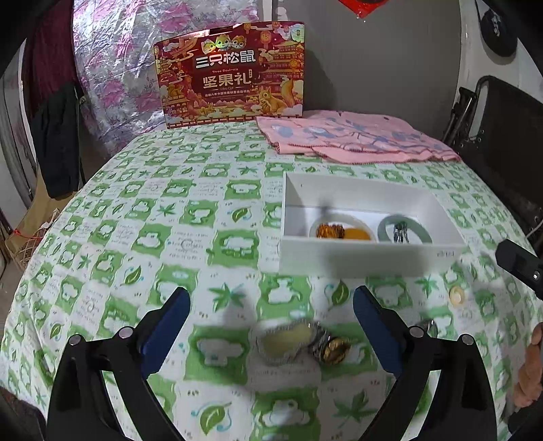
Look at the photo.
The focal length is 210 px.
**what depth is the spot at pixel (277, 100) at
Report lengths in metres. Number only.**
0.462

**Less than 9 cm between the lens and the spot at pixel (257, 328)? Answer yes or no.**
no

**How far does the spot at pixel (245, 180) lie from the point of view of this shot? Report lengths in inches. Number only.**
10.8

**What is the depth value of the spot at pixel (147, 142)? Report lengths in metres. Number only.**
0.425

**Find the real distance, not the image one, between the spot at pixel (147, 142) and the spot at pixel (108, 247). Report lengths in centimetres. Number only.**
35.9

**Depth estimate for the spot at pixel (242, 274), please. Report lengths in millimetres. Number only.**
173

